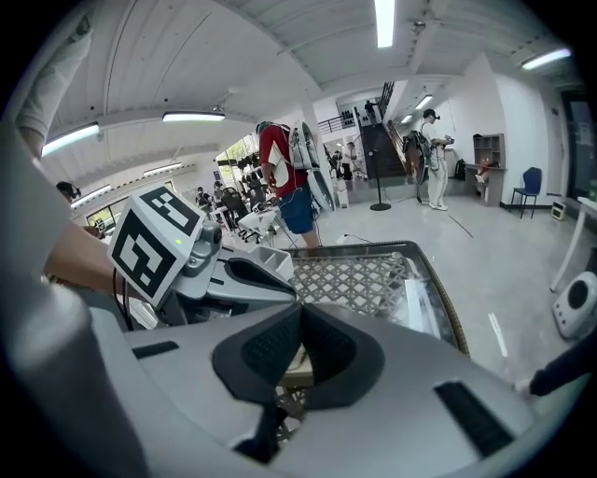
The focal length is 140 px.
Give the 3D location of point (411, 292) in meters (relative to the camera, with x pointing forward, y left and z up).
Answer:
(0.258, -0.244, -0.130)

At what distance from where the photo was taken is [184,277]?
0.295 feet

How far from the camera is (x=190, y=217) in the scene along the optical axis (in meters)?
0.112

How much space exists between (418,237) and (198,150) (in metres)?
5.802

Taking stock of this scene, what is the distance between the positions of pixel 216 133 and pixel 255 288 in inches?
189.61

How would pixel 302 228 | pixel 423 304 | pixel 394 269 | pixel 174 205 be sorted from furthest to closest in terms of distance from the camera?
pixel 302 228 → pixel 394 269 → pixel 423 304 → pixel 174 205

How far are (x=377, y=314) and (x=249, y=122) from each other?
4.424 m

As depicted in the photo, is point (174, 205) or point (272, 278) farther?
point (272, 278)

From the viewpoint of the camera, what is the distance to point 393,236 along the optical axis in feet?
5.285

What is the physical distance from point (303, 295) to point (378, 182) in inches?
108.83

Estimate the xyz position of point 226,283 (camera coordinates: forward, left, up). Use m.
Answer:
(0.119, 0.073, -0.045)

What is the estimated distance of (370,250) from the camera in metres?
0.428

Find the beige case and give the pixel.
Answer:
(294, 362)

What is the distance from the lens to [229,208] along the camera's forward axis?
2.732m

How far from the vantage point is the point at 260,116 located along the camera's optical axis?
3.046m

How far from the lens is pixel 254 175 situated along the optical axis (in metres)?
3.366

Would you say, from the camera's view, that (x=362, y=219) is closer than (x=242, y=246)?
Yes

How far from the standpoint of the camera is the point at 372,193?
3056 mm
